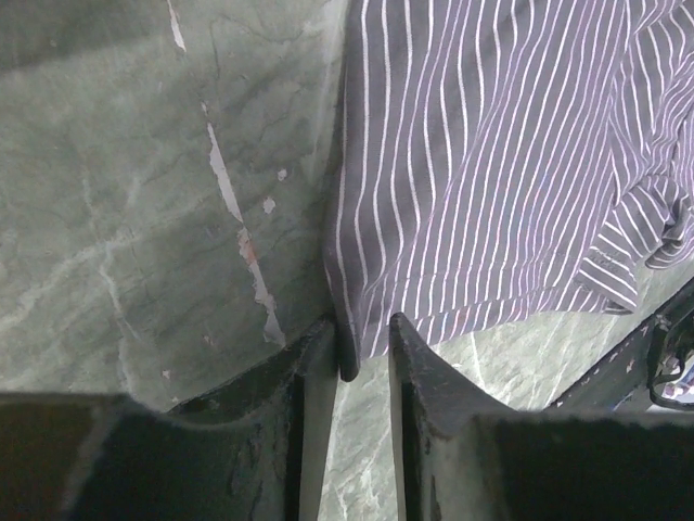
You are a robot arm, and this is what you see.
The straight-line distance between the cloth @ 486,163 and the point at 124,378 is 128 millimetres.
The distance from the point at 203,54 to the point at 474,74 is 80 millimetres.
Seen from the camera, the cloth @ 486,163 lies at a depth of 160 millimetres.
